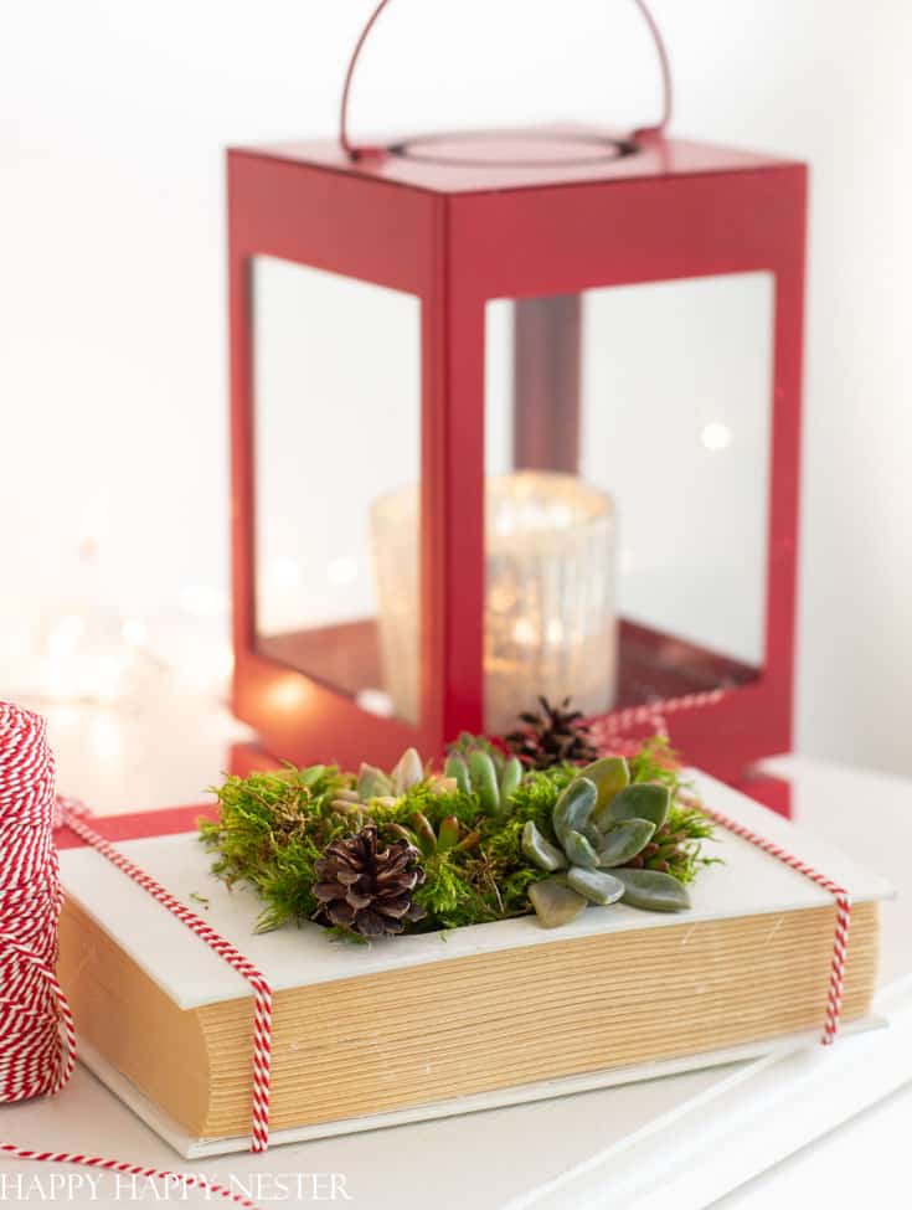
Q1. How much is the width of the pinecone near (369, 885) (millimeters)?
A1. 30 mm

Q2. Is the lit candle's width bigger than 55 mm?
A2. yes

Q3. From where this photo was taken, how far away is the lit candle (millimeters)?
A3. 1026 mm

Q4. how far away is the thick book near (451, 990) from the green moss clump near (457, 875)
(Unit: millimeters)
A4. 38 mm

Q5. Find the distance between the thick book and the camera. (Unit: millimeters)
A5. 819 mm

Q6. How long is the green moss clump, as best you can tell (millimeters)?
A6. 155 mm

